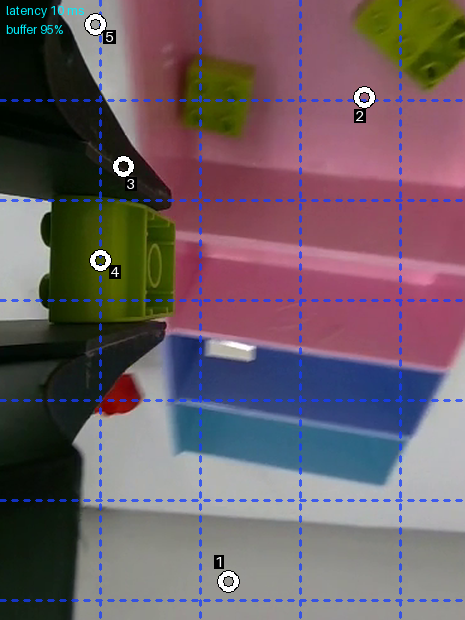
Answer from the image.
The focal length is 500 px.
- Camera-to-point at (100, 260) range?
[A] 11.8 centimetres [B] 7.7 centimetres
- [A] 11.8 centimetres
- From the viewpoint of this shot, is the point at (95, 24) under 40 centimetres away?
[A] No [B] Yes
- [B] Yes
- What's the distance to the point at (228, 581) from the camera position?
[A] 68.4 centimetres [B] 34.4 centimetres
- [A] 68.4 centimetres
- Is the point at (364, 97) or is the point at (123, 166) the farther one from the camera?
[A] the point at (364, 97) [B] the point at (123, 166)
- [A] the point at (364, 97)
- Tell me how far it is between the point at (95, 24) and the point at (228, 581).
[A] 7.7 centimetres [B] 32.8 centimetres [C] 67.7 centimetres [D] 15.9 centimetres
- [C] 67.7 centimetres
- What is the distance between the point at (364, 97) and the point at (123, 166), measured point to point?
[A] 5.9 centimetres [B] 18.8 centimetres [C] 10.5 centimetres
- [B] 18.8 centimetres
